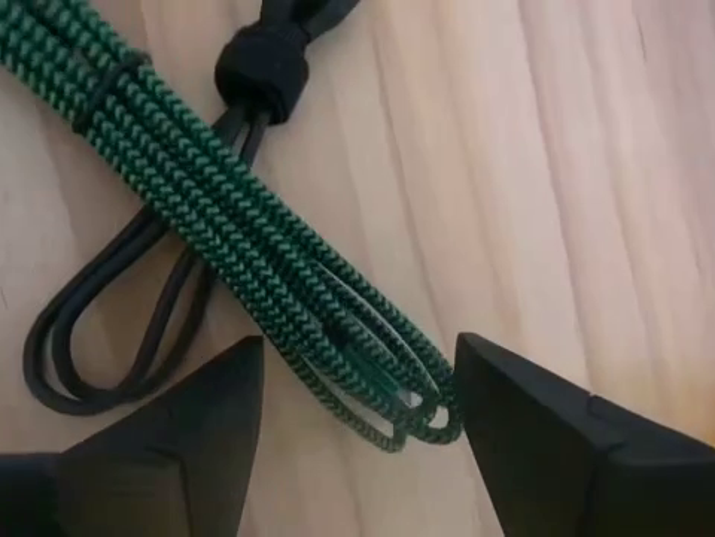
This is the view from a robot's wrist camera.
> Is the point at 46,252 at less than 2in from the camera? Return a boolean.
false
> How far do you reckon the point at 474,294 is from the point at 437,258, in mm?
Somewhere around 16mm.
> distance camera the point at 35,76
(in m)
It's about 0.097m away.
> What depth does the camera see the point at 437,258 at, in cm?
Approximately 14.2cm.
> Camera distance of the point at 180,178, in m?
The camera is 0.101m from the point at 180,178.
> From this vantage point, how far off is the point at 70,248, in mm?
Around 104mm.
